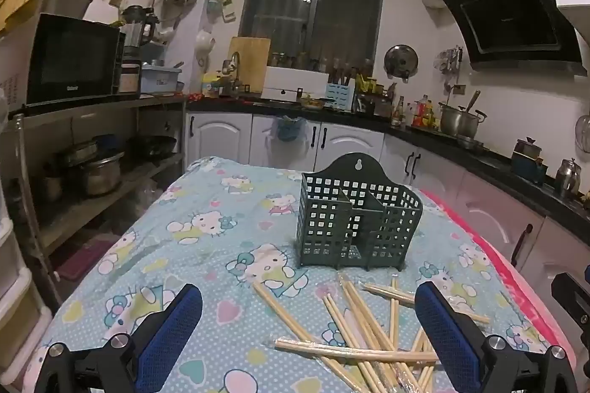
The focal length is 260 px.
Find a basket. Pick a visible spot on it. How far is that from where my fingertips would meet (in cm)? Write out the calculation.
Where the fingertips would meet: pixel (303, 285), depth: about 13.1 cm
Basket: pixel (359, 232), depth: about 37.8 cm
Ahead = object depth - fingertip depth = 37.8 - 13.1 = 24.7 cm
Right of the fingertips: about 8.2 cm
Down from the fingertips: about -1.4 cm
Total distance = sqrt(ahead^2 + right^2 + down^2) = sqrt(24.7^2 + 8.2^2 + (-1.4)^2) = 26.1 cm
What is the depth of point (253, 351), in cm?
23.0
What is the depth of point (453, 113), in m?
1.131
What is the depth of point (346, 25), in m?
1.736
